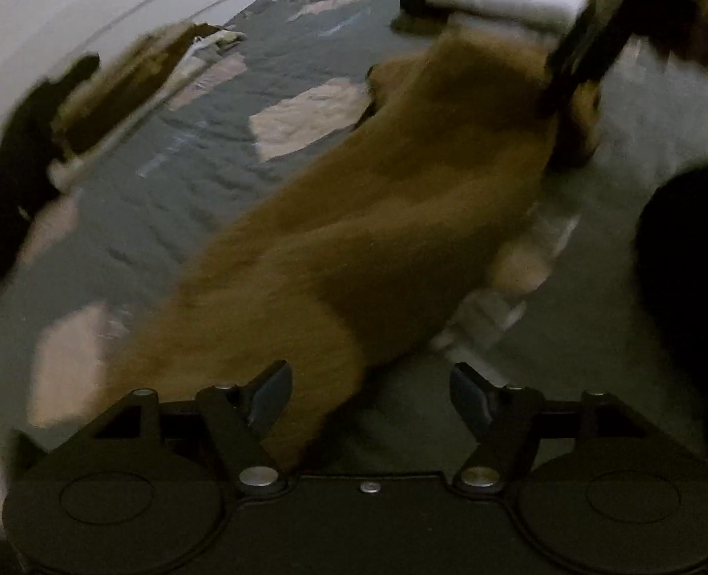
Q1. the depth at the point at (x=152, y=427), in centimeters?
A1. The depth is 7.6 cm.

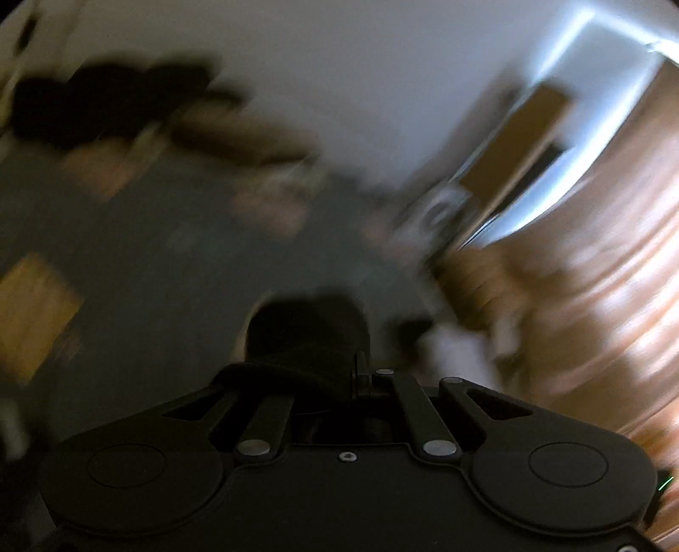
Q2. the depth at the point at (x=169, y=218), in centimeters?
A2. The depth is 65.2 cm.

